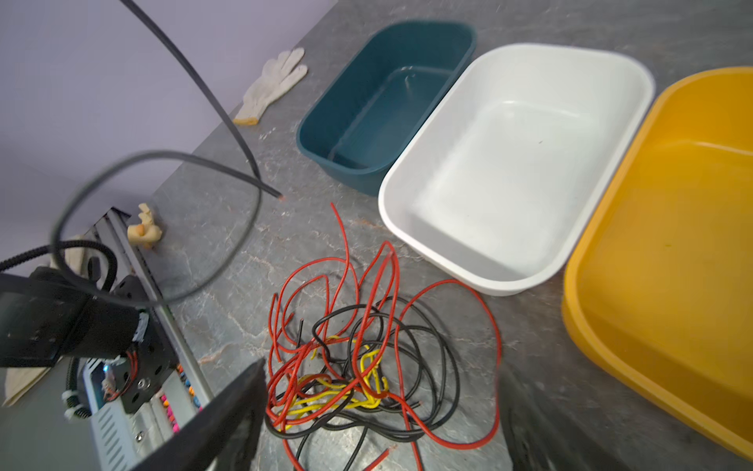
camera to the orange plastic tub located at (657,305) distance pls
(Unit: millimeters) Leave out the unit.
202

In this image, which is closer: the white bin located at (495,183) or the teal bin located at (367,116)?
white bin

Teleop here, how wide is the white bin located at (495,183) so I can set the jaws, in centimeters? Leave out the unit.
16.7

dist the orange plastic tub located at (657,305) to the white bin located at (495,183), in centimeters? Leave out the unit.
16.0

